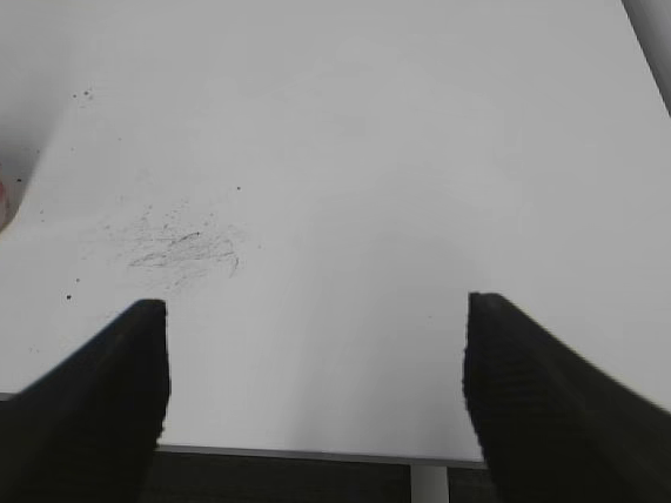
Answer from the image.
1. Would you say pixel [307, 482] or the white desk seen at [334, 113] is farther from the camera?
Pixel [307, 482]
2. How far away from the viewer does pixel [548, 409] sit? Round it. Say it as you would aloud.
Nine centimetres
3. Camera distance of pixel [0, 431]? Round it. Say it as you would aloud.
Seven centimetres
4. Is pixel [58, 6] at less than 20 centimetres from the camera?
No
5. I'd like to know how much farther pixel [240, 450] is than pixel [476, 307] from where the camera is. Round it. Say it as you would aloud.
Twenty-one centimetres
